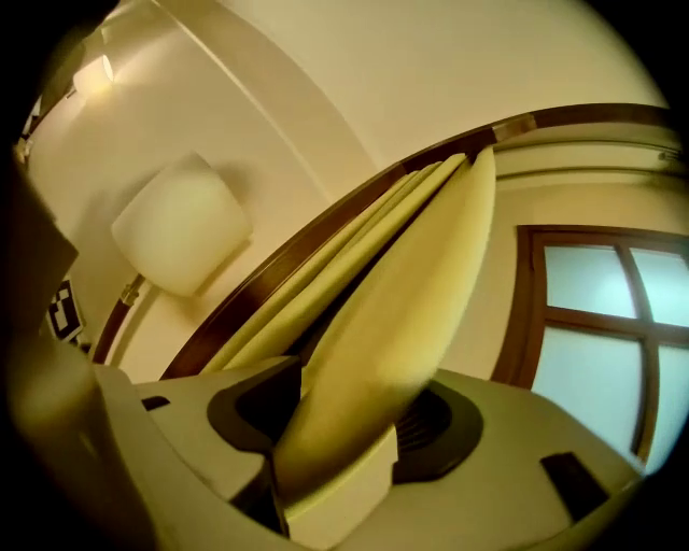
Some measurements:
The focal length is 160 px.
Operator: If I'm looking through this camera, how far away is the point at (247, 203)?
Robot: Roughly 30 inches.
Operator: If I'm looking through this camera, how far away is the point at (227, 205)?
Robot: Roughly 18 inches.
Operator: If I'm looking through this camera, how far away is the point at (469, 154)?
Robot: Roughly 14 inches.
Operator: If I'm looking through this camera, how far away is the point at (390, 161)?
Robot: Roughly 47 inches.
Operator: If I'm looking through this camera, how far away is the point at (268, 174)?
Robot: Roughly 31 inches.
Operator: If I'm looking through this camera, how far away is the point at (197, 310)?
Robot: Roughly 25 inches.
